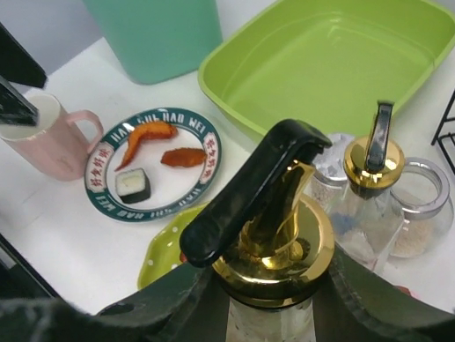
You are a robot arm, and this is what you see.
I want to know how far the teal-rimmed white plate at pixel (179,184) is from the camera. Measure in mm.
535 mm
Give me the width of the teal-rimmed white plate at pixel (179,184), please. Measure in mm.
198 mm
